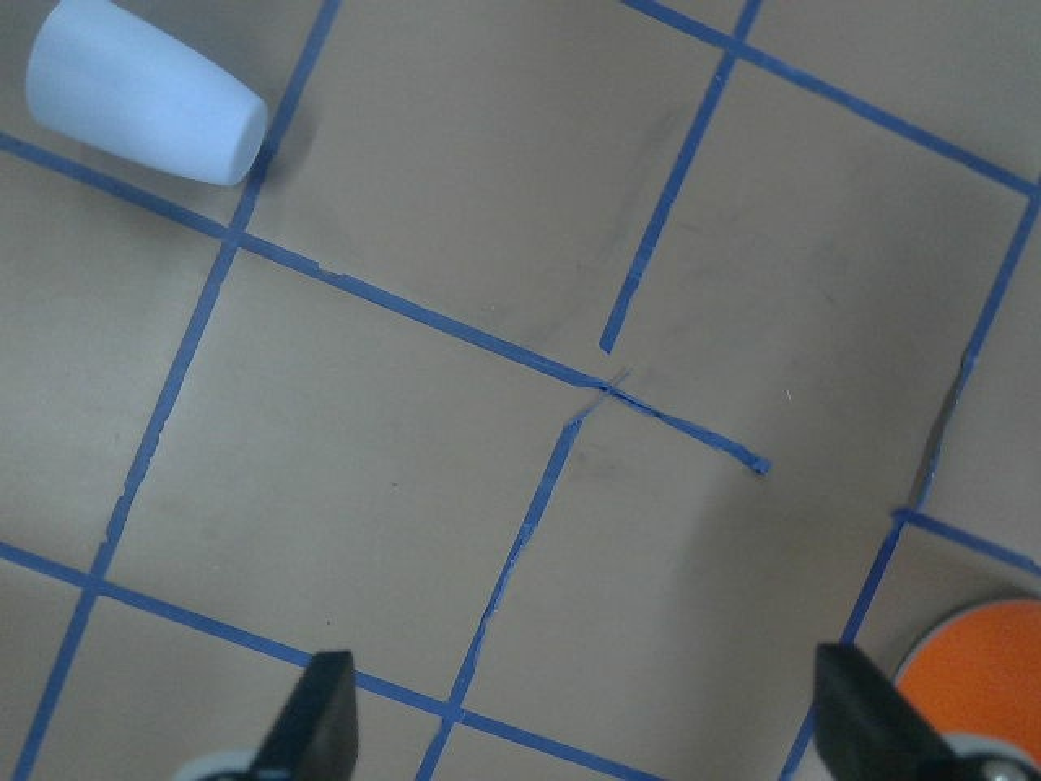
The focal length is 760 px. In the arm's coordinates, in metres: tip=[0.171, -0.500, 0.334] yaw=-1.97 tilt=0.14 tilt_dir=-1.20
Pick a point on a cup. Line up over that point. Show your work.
Cup: at (114, 82)
Going straight down, the gripper lands at: (496, 478)
Error right in the image: about -0.200 m
Error up in the image: about 0.224 m
Image right, in the arm's axes = (cos(yaw), sin(yaw)) = (cos(-1.97), sin(-1.97)) = (-0.389, -0.921)
Image up, in the arm's axes = (-sin(yaw), cos(yaw)) = (0.921, -0.389)
Move = error right * image right + error up * image up = -0.200 * (-0.389, -0.921) + 0.224 * (0.921, -0.389) = (0.284, 0.097) m
New position = tip + move = (0.171, -0.500) + (0.284, 0.097) = (0.455, -0.403) m
Length of the move = sqrt(0.284^2 + 0.097^2) = 0.300 m
Lined up before moving (within 0.02 m)? 0.300 >= 0.02, so no
